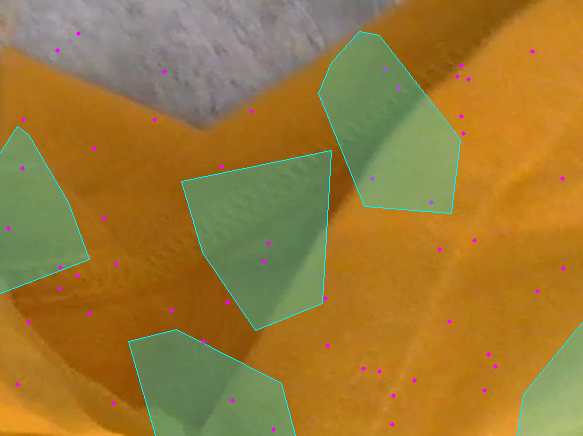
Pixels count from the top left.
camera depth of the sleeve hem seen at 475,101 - 0.159 meters
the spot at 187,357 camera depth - 0.160 meters
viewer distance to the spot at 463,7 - 0.162 meters
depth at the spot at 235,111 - 0.158 meters
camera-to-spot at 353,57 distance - 0.159 meters
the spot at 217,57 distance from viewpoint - 0.156 meters
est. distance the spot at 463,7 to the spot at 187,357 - 0.090 meters
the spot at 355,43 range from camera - 0.159 meters
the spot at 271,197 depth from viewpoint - 0.159 meters
